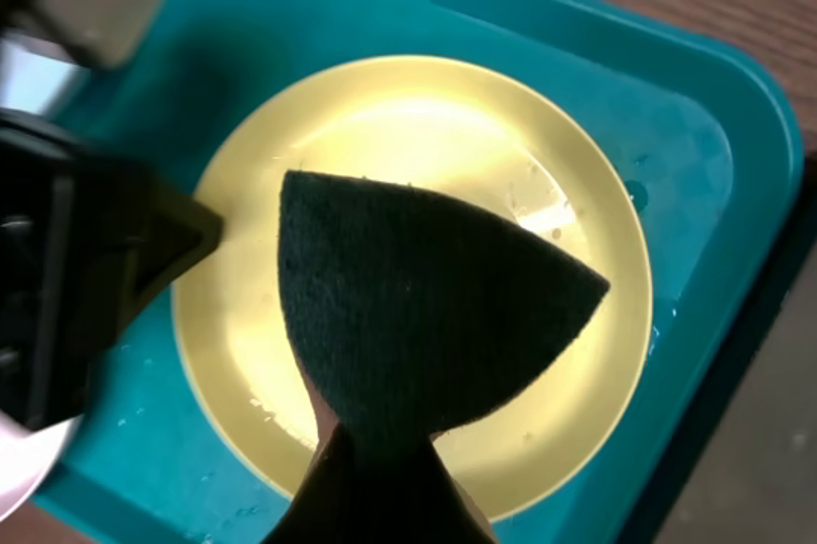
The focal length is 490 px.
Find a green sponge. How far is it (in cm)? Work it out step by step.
Pixel: (436, 302)
Edge pixels: (370, 182), (502, 404)
Apparent size = √((502 - 370)² + (404 - 182)²) = 258 px
Physical size ≈ 4.4 cm
Distance = focal length × physical size / apparent size = 490 × 4.4 / 258 = 8.4 cm
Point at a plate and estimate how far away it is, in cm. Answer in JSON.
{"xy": [422, 121], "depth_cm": 20.1}
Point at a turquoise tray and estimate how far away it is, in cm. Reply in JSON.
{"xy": [675, 100], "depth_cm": 18.6}
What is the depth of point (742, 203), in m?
0.18
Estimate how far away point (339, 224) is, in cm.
8.5
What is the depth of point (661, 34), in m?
0.18
